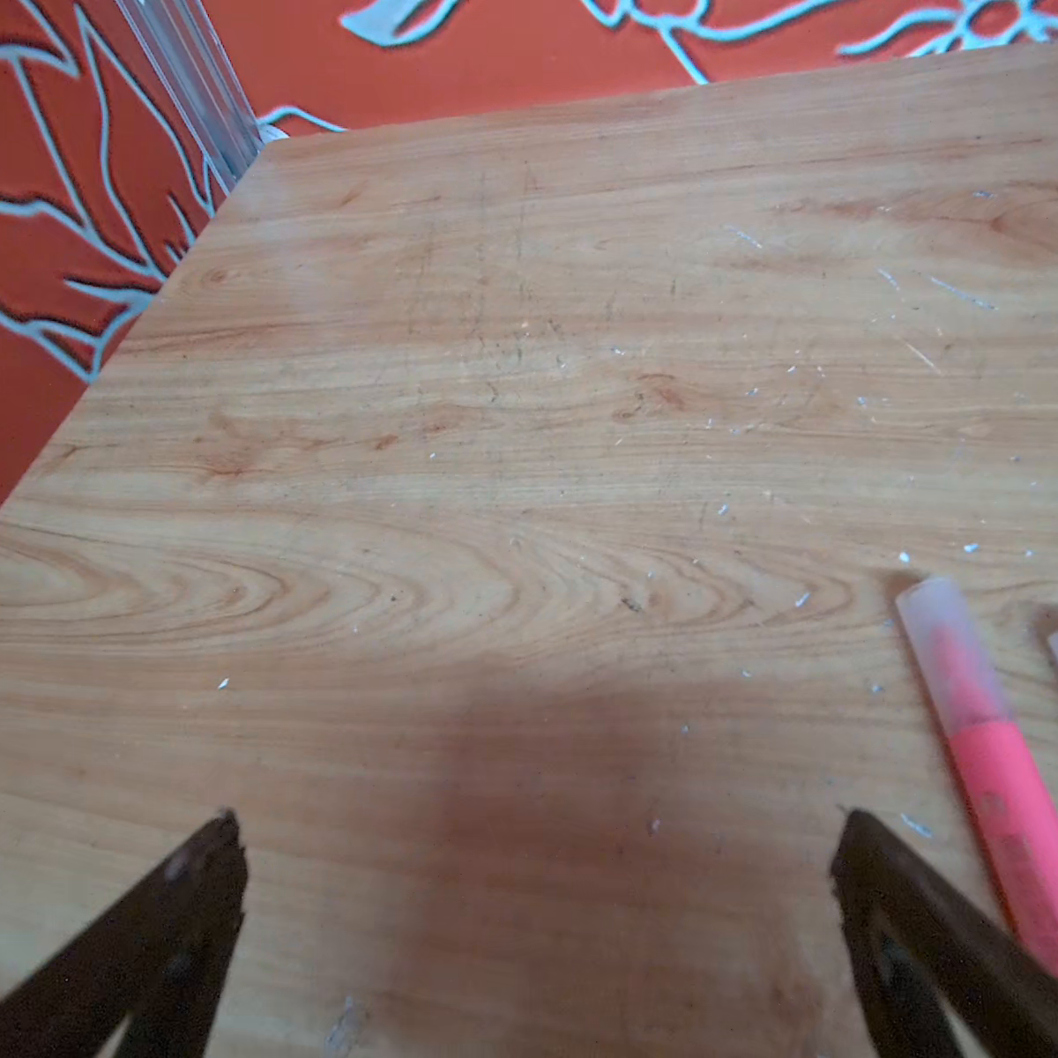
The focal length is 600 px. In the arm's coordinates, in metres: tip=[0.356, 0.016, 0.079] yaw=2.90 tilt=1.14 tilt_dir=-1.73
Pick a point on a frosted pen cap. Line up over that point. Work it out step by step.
Frosted pen cap: at (945, 642)
Where the gripper would land: (575, 906)
Error right in the image ≈ 0.100 m
Error up in the image ≈ 0.048 m
Image right, in the arm's axes = (cos(yaw), sin(yaw)) = (cos(2.90), sin(2.90)) = (-0.971, 0.239)
Image up, in the arm's axes = (-sin(yaw), cos(yaw)) = (-0.239, -0.971)
Move = error right × image right + error up × image up = 0.100 × (-0.971, 0.239) + 0.048 × (-0.239, -0.971) = (-0.109, -0.023) m
Target = tip + move = (0.356, 0.016) + (-0.109, -0.023) = (0.247, -0.007) m
Distance to move = √((-0.109)² + (-0.023)²) = 0.111 m
Already lined up (within 0.02 m)? 0.111 ≥ 0.02, so no
